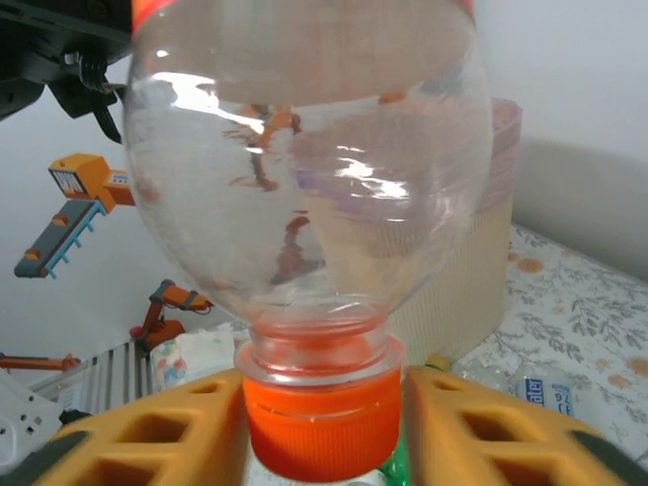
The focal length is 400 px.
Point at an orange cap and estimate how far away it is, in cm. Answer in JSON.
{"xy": [311, 434], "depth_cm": 7.1}
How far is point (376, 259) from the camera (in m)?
0.079
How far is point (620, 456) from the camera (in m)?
0.058
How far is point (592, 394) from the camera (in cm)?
45.7
